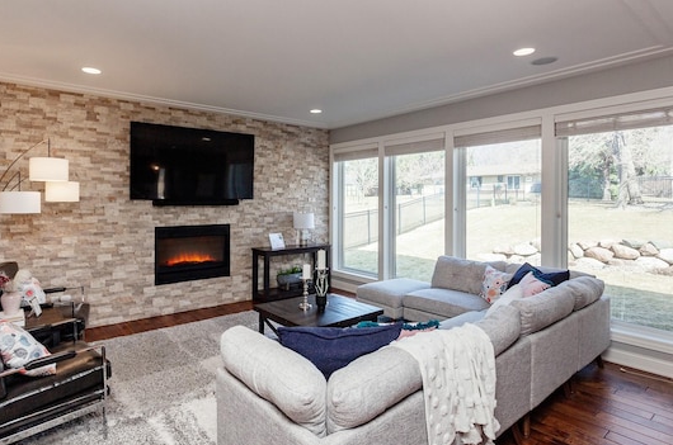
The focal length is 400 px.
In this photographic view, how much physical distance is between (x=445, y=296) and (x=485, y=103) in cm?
228

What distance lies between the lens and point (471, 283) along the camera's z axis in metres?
4.38

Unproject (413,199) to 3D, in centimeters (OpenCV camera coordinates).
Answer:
(107, -32, 576)

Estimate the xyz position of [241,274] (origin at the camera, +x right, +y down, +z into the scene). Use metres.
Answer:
(-1.39, 0.76, 5.82)

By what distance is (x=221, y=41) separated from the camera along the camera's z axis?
10.1 feet

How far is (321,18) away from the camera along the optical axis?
2.73 meters

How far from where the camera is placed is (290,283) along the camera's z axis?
19.7 feet

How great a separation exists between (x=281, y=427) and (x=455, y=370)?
2.76ft

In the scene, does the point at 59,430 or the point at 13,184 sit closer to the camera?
the point at 59,430

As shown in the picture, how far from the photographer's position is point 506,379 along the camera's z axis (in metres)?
2.24

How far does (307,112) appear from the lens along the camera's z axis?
18.3 ft

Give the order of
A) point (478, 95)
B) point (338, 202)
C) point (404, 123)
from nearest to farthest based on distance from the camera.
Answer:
1. point (478, 95)
2. point (404, 123)
3. point (338, 202)

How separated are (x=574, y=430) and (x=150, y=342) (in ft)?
12.2

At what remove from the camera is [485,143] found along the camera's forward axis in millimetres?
4783

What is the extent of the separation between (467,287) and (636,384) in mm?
1575

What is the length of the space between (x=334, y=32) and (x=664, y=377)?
154 inches

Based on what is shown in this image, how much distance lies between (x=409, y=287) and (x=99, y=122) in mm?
4049

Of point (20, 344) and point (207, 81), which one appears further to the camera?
point (207, 81)

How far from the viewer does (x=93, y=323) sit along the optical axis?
4551 mm

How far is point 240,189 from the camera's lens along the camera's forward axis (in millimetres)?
5662

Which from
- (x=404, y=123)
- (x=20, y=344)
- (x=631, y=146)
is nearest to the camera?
(x=20, y=344)

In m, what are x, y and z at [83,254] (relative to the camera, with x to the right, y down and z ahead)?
(-2.89, 0.36, 4.46)
